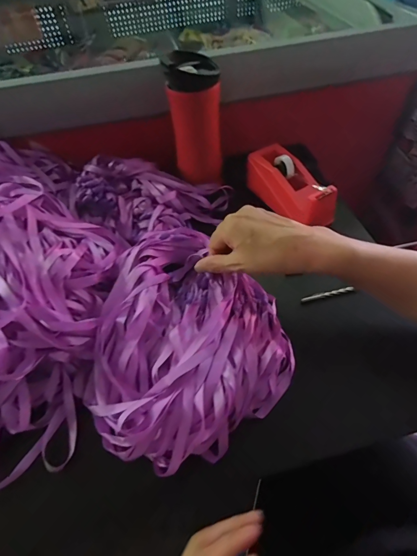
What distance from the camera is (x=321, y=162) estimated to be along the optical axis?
83.3cm

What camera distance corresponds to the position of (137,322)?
343 mm

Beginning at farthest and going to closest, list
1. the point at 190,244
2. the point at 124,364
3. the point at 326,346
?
the point at 326,346
the point at 190,244
the point at 124,364

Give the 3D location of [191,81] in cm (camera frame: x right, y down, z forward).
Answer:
(-2.3, -25.8, 42.3)

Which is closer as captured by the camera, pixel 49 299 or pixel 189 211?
pixel 49 299

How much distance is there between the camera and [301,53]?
522 mm

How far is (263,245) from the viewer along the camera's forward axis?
0.311 m

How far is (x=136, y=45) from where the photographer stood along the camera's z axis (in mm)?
1019

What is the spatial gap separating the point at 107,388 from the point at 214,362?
113 mm

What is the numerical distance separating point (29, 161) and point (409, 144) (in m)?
0.712

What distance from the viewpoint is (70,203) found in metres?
0.493

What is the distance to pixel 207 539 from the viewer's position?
0.244 meters

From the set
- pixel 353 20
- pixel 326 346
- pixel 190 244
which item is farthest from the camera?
pixel 353 20

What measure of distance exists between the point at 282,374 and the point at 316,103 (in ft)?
2.067

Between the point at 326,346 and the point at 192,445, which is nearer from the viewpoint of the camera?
the point at 192,445

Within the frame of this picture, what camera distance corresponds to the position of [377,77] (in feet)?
1.934

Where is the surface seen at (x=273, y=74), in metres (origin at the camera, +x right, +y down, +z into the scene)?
(0.117, -0.367, 0.581)

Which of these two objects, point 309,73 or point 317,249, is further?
point 309,73

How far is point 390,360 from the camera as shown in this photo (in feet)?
1.599

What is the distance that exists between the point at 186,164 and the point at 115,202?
0.130 m

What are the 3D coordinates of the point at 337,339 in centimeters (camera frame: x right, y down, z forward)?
(20.8, 9.9, 52.1)

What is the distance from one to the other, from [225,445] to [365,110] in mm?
696

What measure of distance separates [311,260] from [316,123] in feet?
1.946
